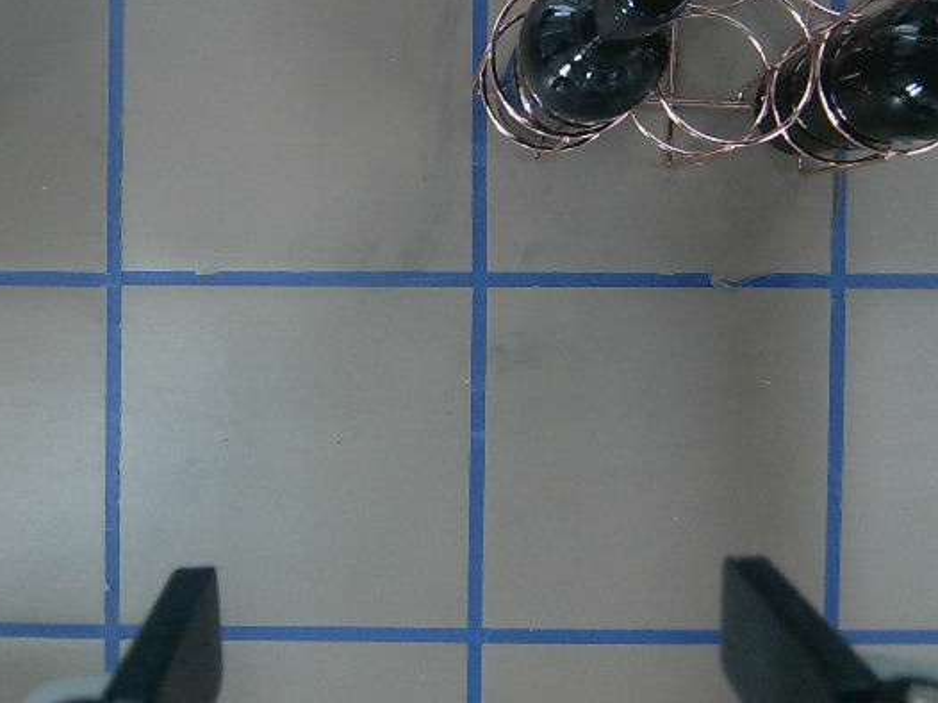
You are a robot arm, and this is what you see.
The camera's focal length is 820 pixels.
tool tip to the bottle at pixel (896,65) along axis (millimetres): 239
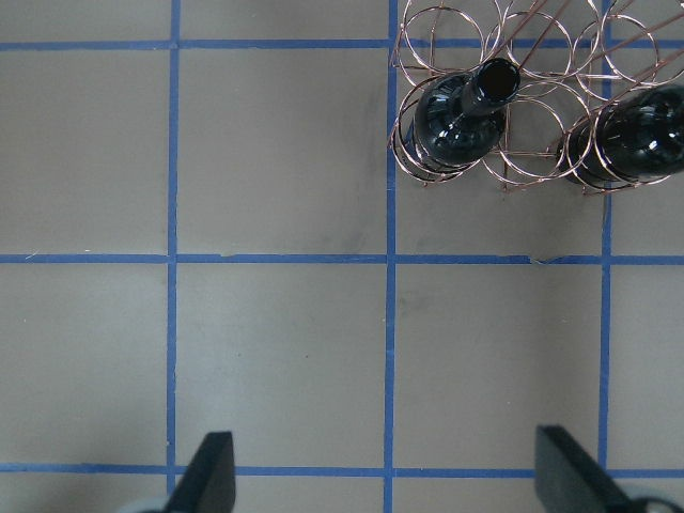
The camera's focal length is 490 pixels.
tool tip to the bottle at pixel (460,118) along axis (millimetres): 209
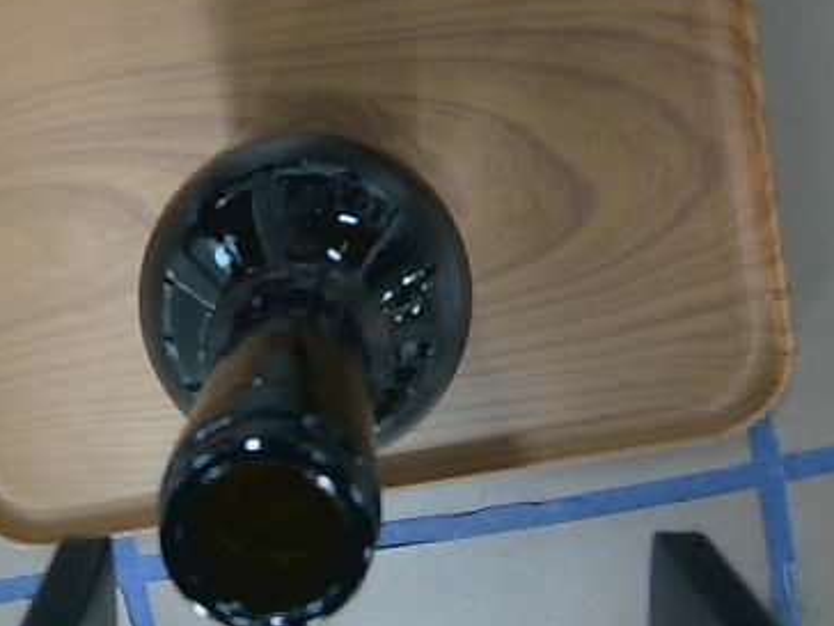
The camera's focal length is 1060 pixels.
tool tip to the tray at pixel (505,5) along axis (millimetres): 214
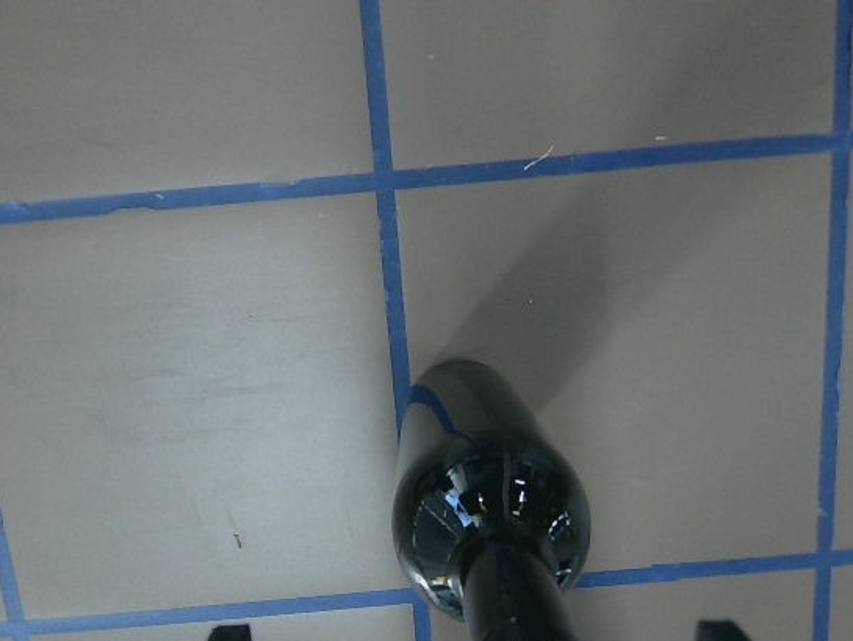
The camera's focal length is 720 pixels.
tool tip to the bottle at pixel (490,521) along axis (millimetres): 75
